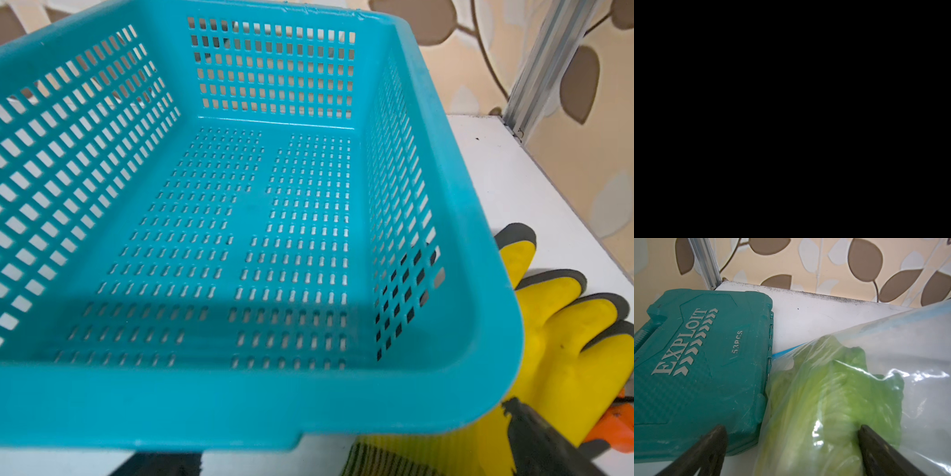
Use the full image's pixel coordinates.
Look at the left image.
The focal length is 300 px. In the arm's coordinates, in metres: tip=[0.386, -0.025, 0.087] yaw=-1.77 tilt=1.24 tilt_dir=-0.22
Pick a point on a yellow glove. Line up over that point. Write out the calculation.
Yellow glove: at (566, 344)
Where the gripper would land: (353, 426)
Error right in the picture ~ 0.128 m
Error up in the picture ~ 0.059 m
Picture right, in the arm's axes = (cos(yaw), sin(yaw)) = (cos(-1.77), sin(-1.77)) = (-0.198, -0.980)
Picture up, in the arm's axes = (-sin(yaw), cos(yaw)) = (0.980, -0.198)
Move = error right * picture right + error up * picture up = 0.128 * (-0.198, -0.980) + 0.059 * (0.980, -0.198) = (0.032, -0.137) m
Target = tip + move = (0.386, -0.025) + (0.032, -0.137) = (0.418, -0.162) m
Length of the move = sqrt(0.032**2 + (-0.137)**2) = 0.141 m
Already lined up (within 0.02 m)? 0.141 >= 0.02, so no
